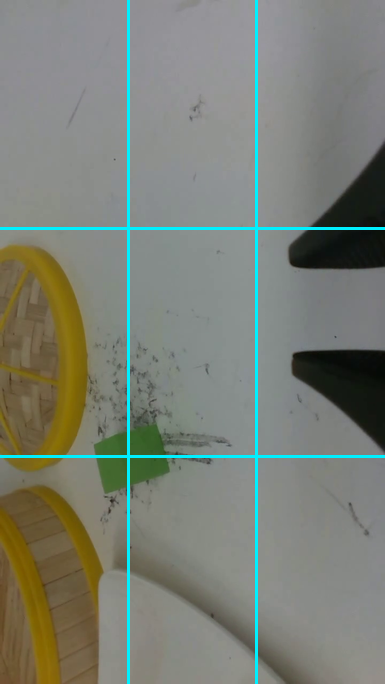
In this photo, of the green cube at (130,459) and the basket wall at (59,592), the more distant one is the basket wall.
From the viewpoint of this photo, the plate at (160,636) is 13.6in away.
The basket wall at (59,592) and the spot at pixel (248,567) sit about 7.1in from each other.
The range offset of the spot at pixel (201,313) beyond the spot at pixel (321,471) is 2.4in.
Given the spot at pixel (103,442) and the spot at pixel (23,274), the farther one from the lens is the spot at pixel (23,274).
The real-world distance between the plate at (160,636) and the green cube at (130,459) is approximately 5.2in.
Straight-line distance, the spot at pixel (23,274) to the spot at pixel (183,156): 8.3in.
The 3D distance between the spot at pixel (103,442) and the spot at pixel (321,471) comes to 6.1in.
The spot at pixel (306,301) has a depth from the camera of 9.9in.
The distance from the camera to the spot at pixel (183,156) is 12.4in.
